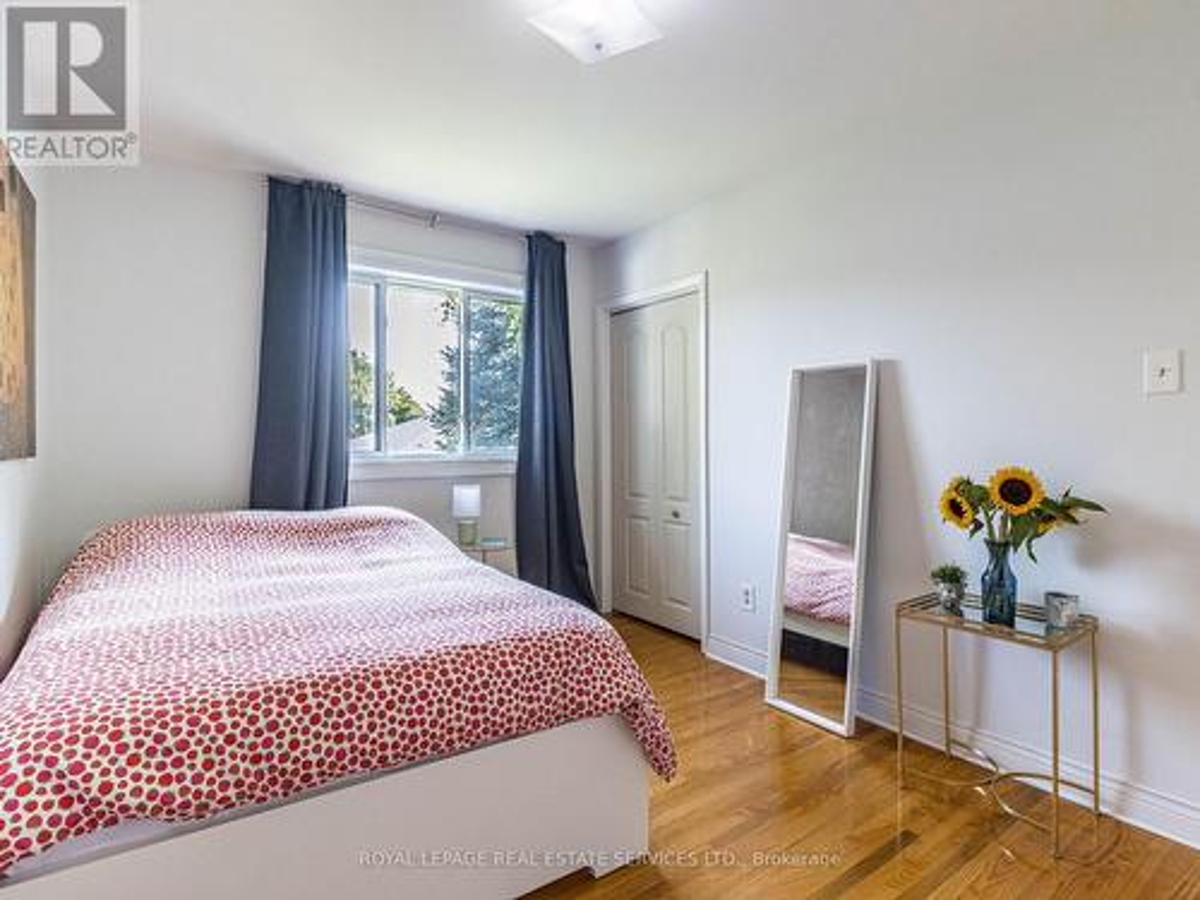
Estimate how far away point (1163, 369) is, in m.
1.832
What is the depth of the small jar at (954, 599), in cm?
212.3
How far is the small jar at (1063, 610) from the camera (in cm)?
191.3
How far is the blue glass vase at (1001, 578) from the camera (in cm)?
199.8
